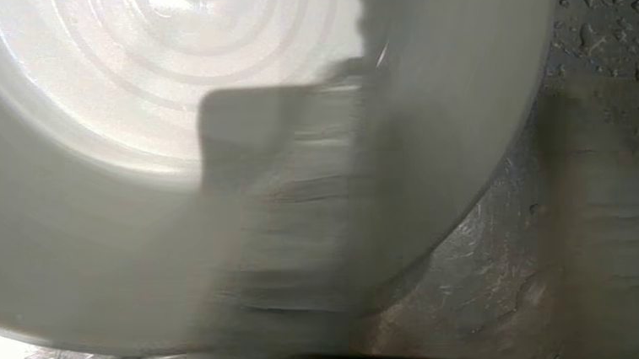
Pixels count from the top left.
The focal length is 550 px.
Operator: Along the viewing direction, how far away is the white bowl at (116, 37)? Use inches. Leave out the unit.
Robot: 5.2
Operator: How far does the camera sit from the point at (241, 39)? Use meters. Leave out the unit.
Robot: 0.131
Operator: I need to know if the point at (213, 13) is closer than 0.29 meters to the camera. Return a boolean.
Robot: True
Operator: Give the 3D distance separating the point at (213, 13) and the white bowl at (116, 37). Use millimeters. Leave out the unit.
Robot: 23
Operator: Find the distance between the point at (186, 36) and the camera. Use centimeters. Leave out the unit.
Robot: 13.0
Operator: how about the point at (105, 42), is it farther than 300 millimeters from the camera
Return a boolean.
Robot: False
